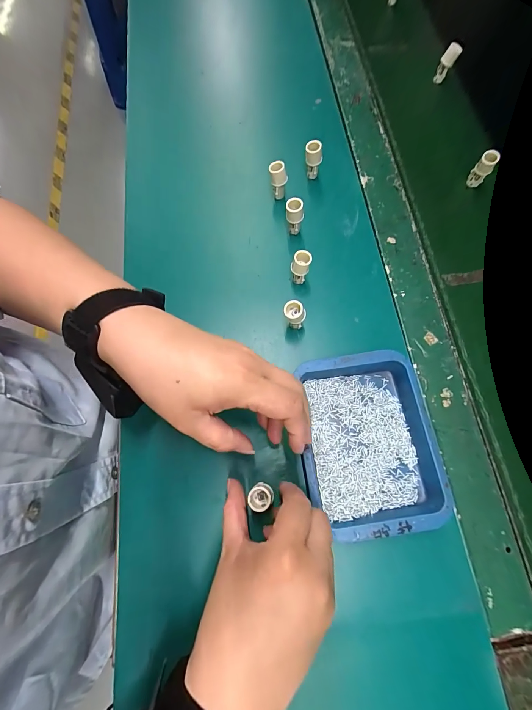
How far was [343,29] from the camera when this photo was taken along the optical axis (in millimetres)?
467

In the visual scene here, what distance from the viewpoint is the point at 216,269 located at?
5.210 ft

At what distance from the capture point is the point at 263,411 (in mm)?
199

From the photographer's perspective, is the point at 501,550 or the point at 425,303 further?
the point at 425,303

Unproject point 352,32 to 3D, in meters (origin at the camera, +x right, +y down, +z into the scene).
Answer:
(0.133, -0.495, 0.466)

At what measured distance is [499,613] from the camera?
0.838 ft

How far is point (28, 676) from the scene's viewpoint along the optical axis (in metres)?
0.190

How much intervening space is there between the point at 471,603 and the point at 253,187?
3.730 ft

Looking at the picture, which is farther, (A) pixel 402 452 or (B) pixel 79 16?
(B) pixel 79 16

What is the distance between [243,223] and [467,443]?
3.902ft

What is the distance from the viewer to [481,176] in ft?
1.262

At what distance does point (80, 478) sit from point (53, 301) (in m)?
0.142

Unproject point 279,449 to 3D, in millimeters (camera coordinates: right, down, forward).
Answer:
(13, 94, 301)

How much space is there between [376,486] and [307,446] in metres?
0.075

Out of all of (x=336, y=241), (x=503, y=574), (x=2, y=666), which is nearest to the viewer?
(x=2, y=666)

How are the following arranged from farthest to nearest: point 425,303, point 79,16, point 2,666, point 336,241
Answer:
1. point 79,16
2. point 336,241
3. point 425,303
4. point 2,666

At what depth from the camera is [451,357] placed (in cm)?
32.4

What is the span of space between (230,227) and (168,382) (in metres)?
1.298

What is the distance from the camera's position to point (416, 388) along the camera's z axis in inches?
11.40

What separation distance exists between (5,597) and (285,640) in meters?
0.150

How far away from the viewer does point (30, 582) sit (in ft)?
0.570

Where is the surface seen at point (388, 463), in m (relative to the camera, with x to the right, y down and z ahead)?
(0.116, 0.102, 0.286)

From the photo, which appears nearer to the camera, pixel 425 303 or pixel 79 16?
pixel 425 303
